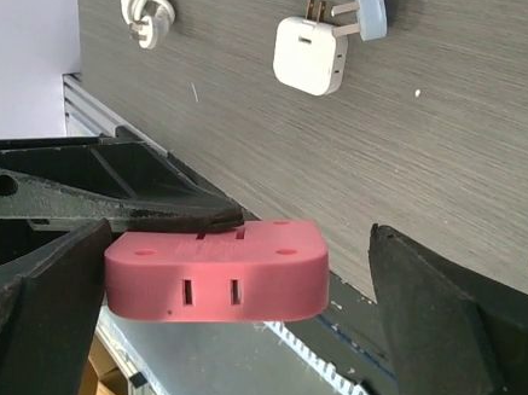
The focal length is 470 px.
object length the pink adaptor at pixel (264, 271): 0.061 metres.
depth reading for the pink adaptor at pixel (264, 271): 0.125 metres.
